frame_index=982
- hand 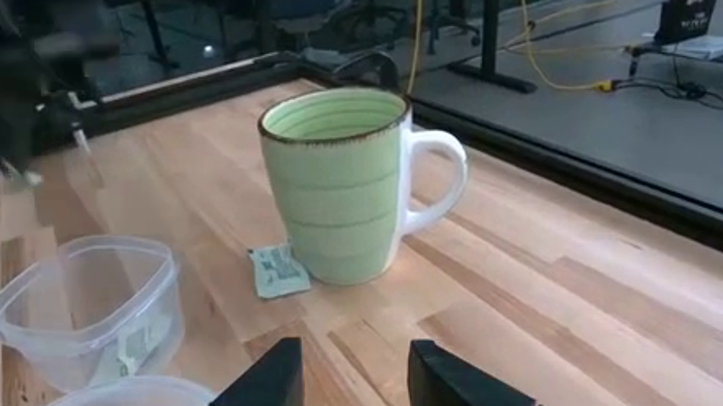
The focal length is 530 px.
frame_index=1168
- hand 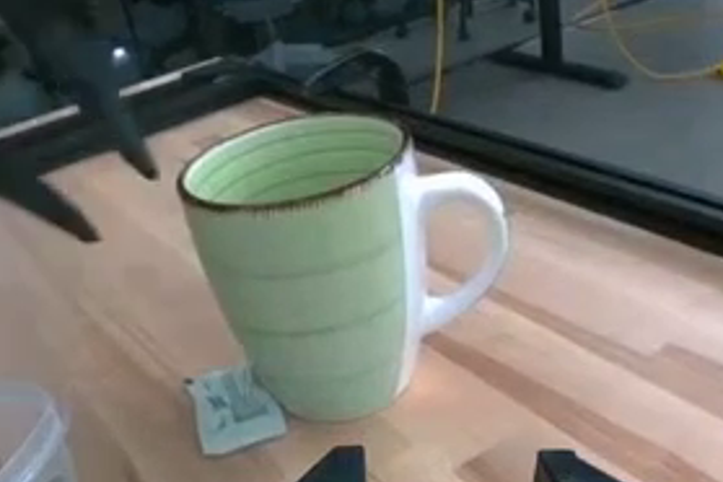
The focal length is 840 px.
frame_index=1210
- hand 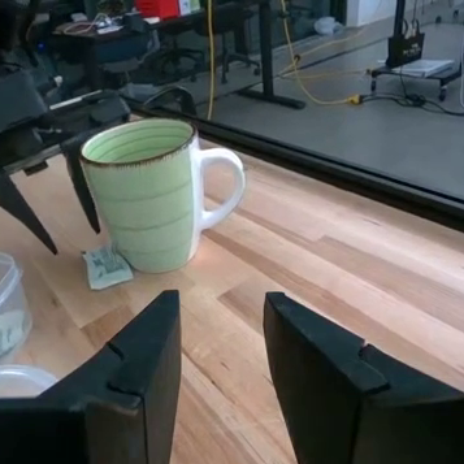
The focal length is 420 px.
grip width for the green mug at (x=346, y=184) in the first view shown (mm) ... 113
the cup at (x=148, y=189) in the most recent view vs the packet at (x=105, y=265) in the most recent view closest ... cup
